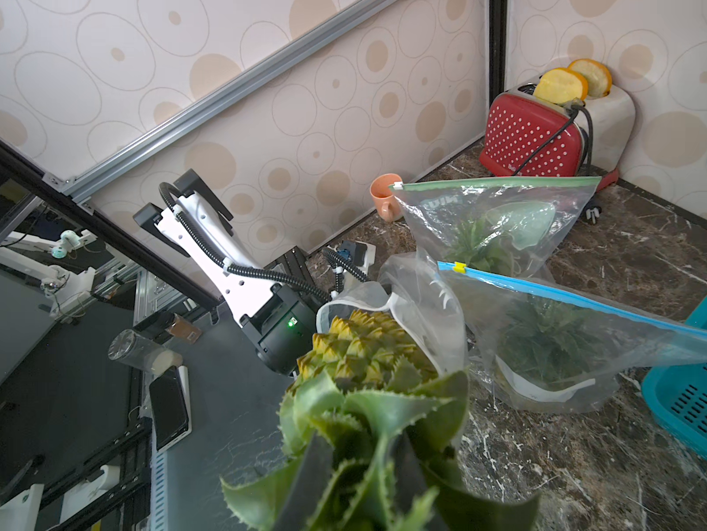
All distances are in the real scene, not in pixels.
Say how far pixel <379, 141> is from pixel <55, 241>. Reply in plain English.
Pixel <55, 241> lies at a distance from pixel <379, 141> of about 117.0 cm.
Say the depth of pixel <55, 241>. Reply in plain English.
The estimated depth of pixel <55, 241> from the camera is 105.8 cm.
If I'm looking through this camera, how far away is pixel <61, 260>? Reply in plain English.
Pixel <61, 260> appears at a camera distance of 109.9 cm.
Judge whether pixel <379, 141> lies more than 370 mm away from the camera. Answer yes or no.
Yes.
